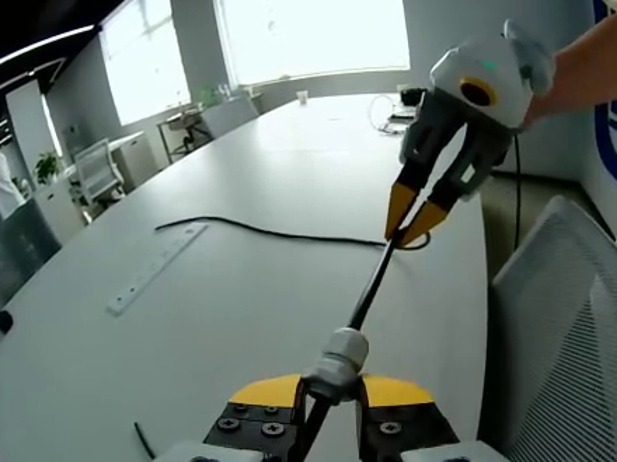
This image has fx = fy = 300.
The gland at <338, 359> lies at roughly 4.2 inches from the camera.
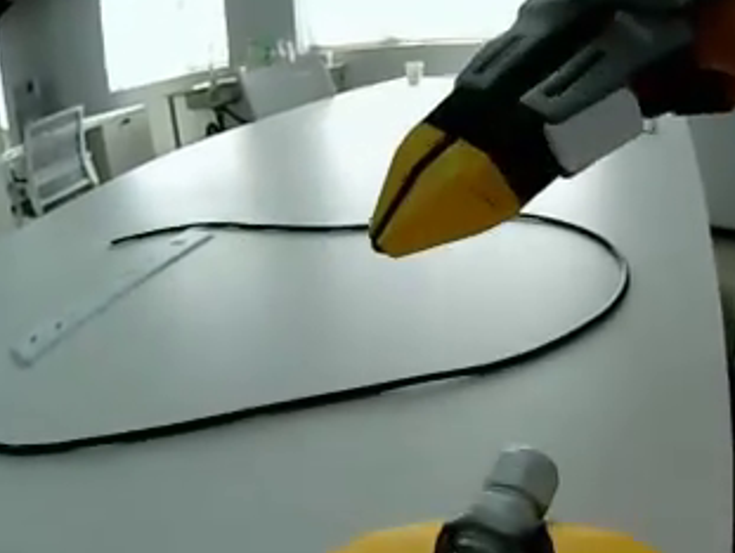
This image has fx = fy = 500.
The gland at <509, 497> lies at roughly 4.4 inches from the camera.
